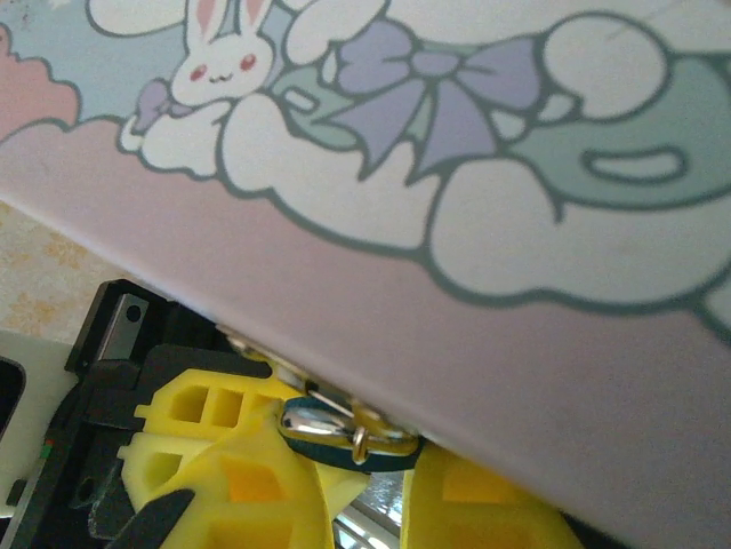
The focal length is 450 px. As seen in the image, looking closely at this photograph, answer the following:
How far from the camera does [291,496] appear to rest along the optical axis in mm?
65

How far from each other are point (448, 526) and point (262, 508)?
2.5cm

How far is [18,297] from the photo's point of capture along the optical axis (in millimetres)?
528

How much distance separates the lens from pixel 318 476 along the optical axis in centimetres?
7.3

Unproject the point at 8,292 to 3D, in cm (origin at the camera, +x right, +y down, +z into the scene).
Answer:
(-42.6, 2.5, 52.1)

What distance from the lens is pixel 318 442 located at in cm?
7.5

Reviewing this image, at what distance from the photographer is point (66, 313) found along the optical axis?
0.568 meters

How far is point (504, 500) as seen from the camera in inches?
2.42

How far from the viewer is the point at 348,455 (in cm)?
7.3

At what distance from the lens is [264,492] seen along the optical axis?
65mm

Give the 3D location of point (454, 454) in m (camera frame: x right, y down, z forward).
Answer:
(0.014, 0.030, 0.072)

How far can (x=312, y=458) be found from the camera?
0.073m

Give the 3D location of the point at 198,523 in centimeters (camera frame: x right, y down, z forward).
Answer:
(-2.2, 3.2, 5.7)
